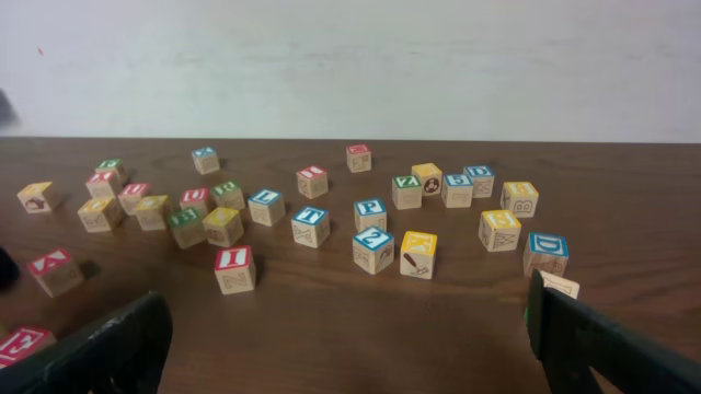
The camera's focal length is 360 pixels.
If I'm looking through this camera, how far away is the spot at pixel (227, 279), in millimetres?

About 322 mm.

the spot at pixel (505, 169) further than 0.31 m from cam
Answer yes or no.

Yes.

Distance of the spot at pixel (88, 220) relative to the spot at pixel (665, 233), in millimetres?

About 648 mm.

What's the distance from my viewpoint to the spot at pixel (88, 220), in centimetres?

About 41.8 cm.

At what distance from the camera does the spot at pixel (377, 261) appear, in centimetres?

About 33.5 cm.

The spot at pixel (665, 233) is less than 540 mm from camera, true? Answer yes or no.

Yes.

